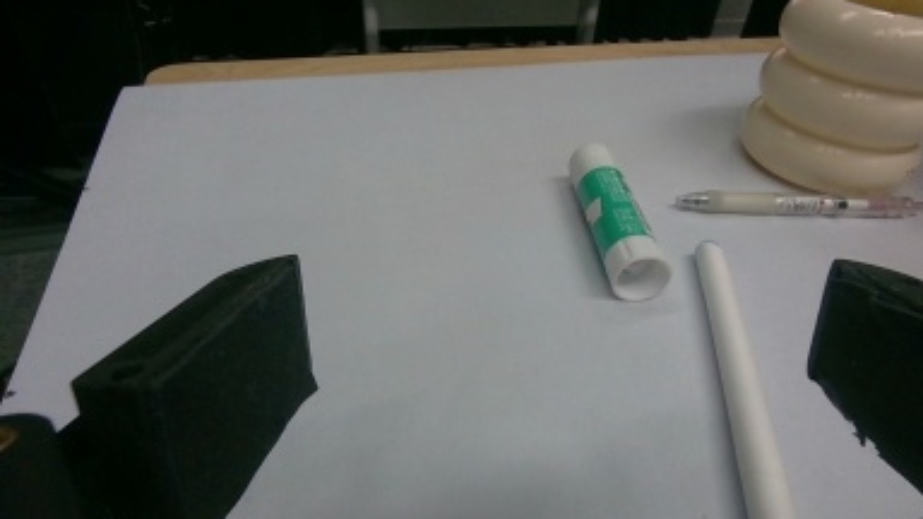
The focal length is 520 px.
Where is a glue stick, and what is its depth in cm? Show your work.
Location: (638, 272)
Opposite edges: (593, 234), (640, 210)
Span in the image = sqrt((640 - 593)^2 + (234 - 210)^2) = 53 px
Actual span ≈ 2.3 cm
Distance from the camera = focal length * actual span / span in the image = 520 * 2.3 / 53 = 22.6 cm
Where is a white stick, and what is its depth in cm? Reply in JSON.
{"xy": [758, 460], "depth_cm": 16.0}
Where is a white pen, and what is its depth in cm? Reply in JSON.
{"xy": [705, 203], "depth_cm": 27.7}
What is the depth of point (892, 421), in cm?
7.4
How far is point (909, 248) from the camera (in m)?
0.274
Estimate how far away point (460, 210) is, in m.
0.262
